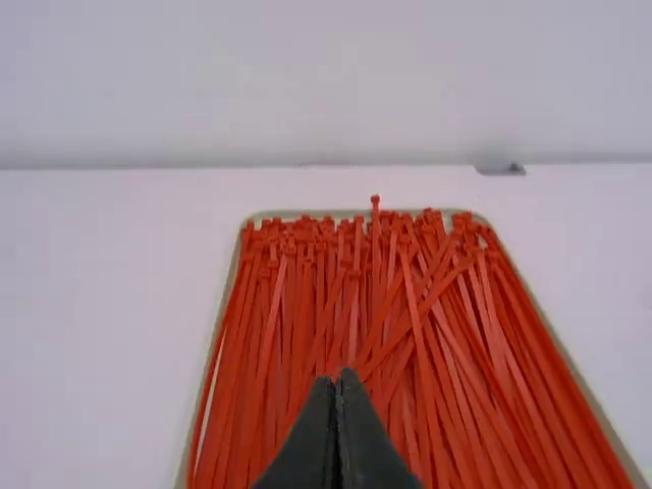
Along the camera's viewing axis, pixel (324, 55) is 19.1 in out.
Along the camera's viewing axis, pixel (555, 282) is 14.4 in out.
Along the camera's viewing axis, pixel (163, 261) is 15.0 in out.
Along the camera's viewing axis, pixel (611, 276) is 14.7 in out.
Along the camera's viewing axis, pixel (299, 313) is 12.2 in out.
